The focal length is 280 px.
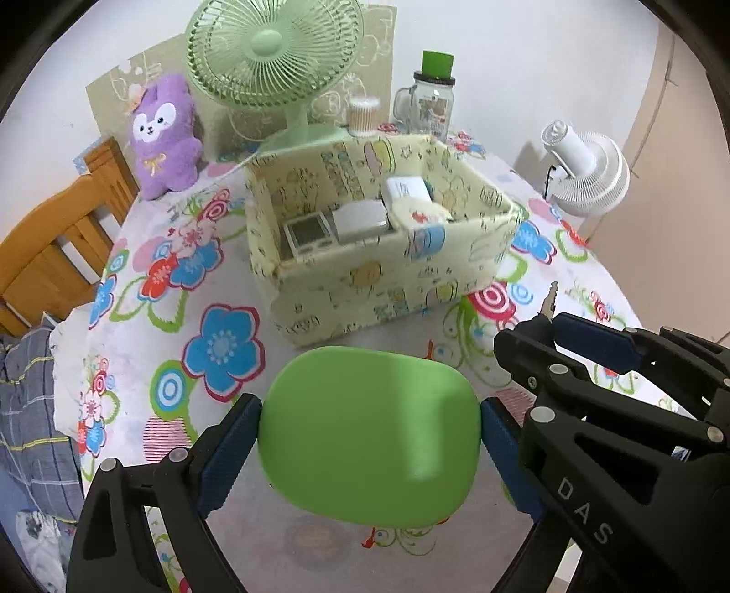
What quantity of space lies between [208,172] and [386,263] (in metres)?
0.440

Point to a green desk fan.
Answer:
(274, 69)

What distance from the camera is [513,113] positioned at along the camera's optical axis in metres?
0.533

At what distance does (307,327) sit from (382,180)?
7.33 inches

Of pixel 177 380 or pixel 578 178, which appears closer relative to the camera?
pixel 177 380

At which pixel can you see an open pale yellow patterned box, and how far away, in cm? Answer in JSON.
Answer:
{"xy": [388, 292], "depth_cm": 19.8}

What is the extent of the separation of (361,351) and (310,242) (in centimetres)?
16.9

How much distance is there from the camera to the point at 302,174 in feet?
0.793

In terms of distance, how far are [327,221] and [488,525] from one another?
0.309m

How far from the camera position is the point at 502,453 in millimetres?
79

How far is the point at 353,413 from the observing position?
10.5 cm

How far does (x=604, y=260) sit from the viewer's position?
0.969 metres

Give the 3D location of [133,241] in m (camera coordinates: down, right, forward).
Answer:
(-0.118, -0.357, 0.303)

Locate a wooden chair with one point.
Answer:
[57,233]

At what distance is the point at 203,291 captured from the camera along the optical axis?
257 millimetres

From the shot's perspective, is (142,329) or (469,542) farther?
(142,329)

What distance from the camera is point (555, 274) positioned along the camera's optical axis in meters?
0.283

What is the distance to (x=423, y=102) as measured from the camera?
364 millimetres

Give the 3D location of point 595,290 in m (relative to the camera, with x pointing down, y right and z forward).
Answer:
(-0.037, 0.296, 0.275)

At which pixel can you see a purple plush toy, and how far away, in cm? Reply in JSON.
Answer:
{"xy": [164, 137], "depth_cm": 28.5}

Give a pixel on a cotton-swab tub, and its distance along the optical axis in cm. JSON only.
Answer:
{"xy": [363, 117], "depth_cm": 41.1}

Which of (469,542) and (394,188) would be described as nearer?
(469,542)
